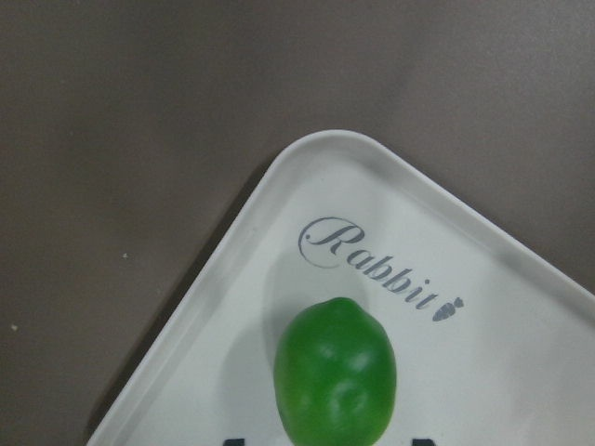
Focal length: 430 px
<question>Could you estimate how far the point at (x=222, y=201) is from the camera?
(A) 100 millimeters
(B) 49 millimeters
(C) 204 millimeters
(D) 24 millimeters</question>
<answer>C</answer>
<question>From this vantage point, how far off is the point at (x=1, y=313)?
(A) 2154 millimeters
(B) 203 millimeters
(C) 981 millimeters
(D) 446 millimeters</question>
<answer>B</answer>
<question>I'd like to know which is nearer the camera: the point at (x=350, y=387) or the point at (x=335, y=182).
(A) the point at (x=350, y=387)
(B) the point at (x=335, y=182)</question>
<answer>A</answer>
<question>Let me know the depth of the point at (x=262, y=76).
(A) 199 millimeters
(B) 120 millimeters</question>
<answer>A</answer>
<question>How far back from the lens is the point at (x=553, y=112)?
(A) 45 millimeters
(B) 211 millimeters
(C) 126 millimeters
(D) 75 millimeters</question>
<answer>B</answer>
